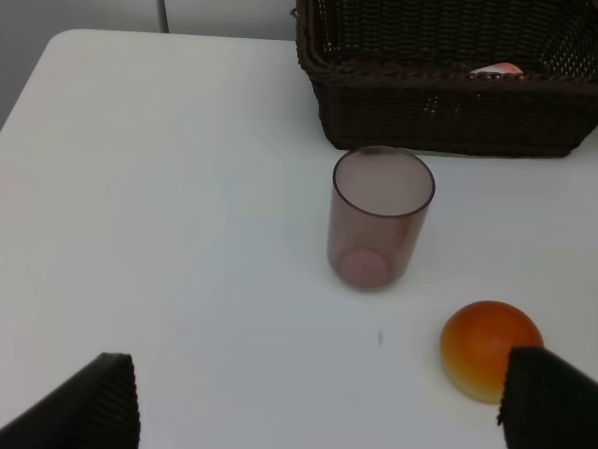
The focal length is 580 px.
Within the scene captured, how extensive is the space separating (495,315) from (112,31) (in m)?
0.533

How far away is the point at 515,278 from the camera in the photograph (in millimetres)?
474

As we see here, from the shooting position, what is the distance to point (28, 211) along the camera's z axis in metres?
0.496

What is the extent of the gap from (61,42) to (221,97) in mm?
207

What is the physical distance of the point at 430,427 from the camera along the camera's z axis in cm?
39.1

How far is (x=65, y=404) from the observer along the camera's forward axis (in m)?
0.085

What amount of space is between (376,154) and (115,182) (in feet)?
0.802

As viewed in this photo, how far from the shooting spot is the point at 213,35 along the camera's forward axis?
0.711 metres

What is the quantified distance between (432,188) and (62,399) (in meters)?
0.338

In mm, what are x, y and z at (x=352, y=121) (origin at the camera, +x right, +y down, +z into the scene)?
(48, -93, 516)

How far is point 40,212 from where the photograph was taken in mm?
496

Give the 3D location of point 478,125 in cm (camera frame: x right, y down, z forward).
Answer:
(16.0, -8.8, 51.6)

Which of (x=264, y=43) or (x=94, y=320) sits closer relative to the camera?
(x=94, y=320)

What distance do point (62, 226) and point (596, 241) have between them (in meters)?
0.455

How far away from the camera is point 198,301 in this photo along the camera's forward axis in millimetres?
445

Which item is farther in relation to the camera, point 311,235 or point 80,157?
point 80,157

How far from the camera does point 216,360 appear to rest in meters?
0.415

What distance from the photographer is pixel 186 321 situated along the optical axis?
0.434 m

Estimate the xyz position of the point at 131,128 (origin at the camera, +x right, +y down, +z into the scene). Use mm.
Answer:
(-165, -94, 570)

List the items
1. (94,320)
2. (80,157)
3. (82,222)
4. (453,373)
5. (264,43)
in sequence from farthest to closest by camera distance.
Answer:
1. (264,43)
2. (80,157)
3. (82,222)
4. (94,320)
5. (453,373)

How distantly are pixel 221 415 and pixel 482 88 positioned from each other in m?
0.317

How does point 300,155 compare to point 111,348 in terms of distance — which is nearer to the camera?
point 111,348

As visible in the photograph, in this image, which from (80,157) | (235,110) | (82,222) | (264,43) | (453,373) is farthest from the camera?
(264,43)
